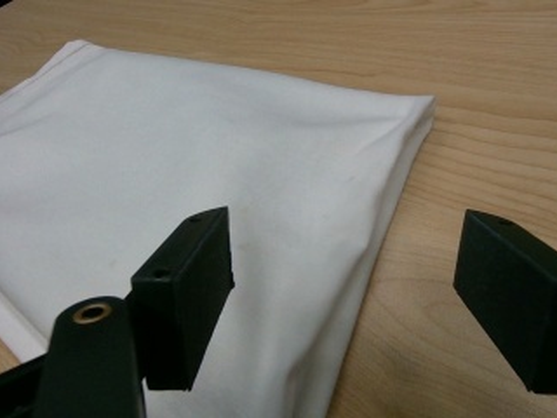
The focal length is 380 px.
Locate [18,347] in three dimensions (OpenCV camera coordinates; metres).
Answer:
(-0.108, 0.058, 0.166)

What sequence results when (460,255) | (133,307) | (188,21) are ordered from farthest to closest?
(188,21)
(460,255)
(133,307)

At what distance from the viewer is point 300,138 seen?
18.8 centimetres

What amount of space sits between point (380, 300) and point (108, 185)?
0.165 m

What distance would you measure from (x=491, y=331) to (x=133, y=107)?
0.239 m

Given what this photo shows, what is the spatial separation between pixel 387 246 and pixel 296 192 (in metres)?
0.046

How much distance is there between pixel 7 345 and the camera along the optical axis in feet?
0.552

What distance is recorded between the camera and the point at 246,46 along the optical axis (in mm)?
292

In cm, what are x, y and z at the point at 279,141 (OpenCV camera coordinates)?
(0.1, -3.4, 19.1)

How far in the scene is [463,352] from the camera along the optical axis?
0.118 metres

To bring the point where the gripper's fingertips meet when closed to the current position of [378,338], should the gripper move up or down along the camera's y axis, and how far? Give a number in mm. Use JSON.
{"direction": "down", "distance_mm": 39}

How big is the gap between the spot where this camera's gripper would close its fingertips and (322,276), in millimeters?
36

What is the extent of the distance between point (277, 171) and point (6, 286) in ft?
0.476

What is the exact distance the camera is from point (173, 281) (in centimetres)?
6.9

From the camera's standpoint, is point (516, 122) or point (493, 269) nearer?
point (493, 269)

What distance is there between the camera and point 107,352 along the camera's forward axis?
59 mm

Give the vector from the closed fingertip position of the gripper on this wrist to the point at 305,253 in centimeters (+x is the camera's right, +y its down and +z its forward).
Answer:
(-0.7, 1.1, 3.9)

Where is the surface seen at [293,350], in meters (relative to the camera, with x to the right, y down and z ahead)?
(0.005, 0.047, 0.126)

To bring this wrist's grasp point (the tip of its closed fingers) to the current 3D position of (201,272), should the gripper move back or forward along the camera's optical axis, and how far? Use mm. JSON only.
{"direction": "back", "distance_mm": 30}

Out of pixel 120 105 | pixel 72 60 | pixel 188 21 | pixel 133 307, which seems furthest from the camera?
pixel 188 21

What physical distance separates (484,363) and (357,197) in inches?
2.99

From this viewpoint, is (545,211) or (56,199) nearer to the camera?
(545,211)

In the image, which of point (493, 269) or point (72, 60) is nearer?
point (493, 269)

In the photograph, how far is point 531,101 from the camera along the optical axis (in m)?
0.178

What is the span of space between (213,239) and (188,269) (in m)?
0.015

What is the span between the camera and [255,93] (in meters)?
0.221

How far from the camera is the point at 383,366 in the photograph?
0.404 ft
